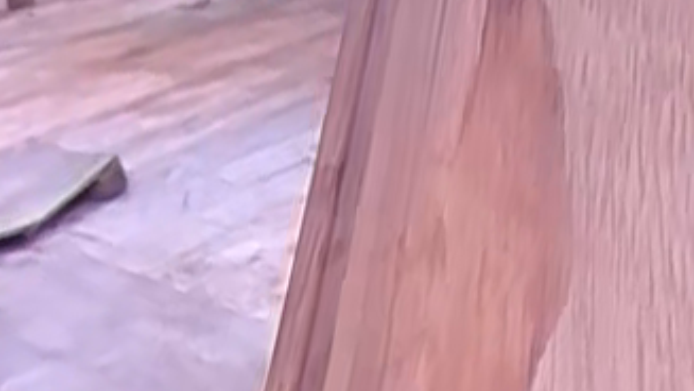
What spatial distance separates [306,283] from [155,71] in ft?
7.33

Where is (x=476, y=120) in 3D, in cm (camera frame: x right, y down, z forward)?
(2.4, -1.4, 25.0)

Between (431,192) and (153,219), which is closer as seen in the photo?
(431,192)

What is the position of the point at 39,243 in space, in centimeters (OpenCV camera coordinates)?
(-35.5, 5.4, 162.8)

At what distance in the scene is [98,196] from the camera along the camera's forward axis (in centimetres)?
171.2

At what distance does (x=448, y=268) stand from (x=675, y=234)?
57 millimetres

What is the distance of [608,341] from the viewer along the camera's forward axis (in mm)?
234

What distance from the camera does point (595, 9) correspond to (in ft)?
0.92

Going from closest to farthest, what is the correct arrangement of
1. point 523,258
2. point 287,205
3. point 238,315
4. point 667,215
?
1. point 523,258
2. point 667,215
3. point 238,315
4. point 287,205

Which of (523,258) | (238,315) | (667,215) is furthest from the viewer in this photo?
(238,315)

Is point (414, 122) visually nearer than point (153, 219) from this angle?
Yes

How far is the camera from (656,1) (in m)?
0.29

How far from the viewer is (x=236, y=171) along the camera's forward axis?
1.79 m

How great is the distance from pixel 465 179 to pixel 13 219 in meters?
1.51

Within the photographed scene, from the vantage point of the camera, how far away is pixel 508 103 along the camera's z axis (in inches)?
9.99

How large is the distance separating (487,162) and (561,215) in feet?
0.05

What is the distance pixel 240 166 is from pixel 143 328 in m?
0.47

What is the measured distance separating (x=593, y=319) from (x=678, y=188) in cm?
4.7

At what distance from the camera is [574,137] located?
255 millimetres

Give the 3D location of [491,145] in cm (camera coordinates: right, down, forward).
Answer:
(2.6, -0.9, 24.6)

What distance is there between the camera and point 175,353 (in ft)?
4.25

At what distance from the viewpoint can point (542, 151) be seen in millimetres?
250

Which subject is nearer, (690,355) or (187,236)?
(690,355)
